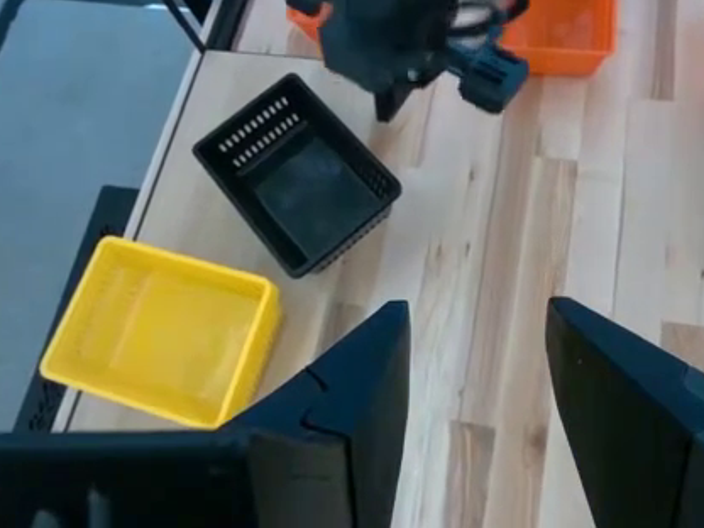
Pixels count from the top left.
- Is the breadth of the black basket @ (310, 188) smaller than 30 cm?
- yep
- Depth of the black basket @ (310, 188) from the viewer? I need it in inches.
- 20.6 in
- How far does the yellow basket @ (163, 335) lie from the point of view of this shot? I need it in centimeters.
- 46.1 cm
